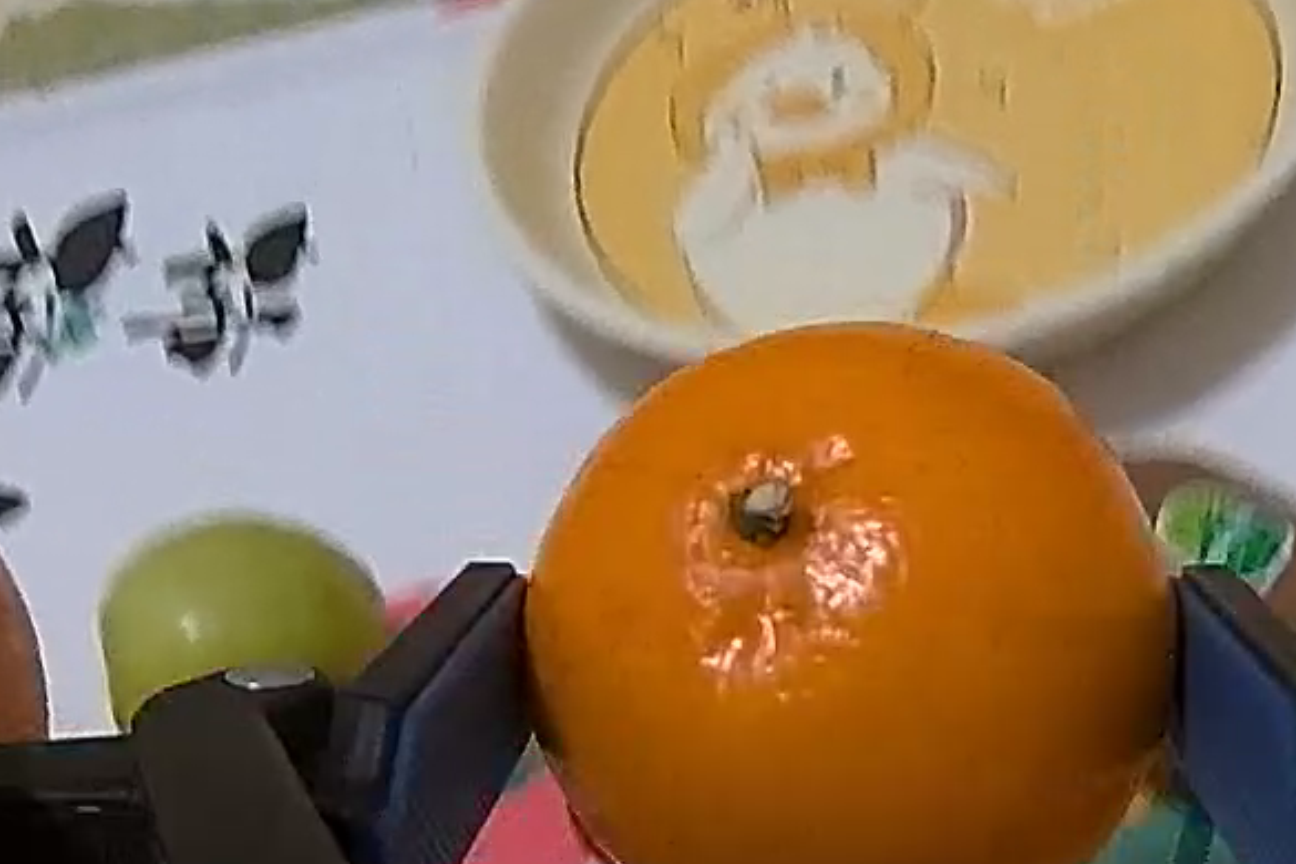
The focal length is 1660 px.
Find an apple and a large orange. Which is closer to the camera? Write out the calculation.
Apple: pixel (238, 585), depth ≈ 26.9 cm
Large orange: pixel (854, 597), depth ≈ 11.8 cm
Depths: 11.8 < 26.9
Closer to the camera: large orange
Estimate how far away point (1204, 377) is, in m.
0.310
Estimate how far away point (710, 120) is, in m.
0.387
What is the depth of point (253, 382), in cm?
37.0
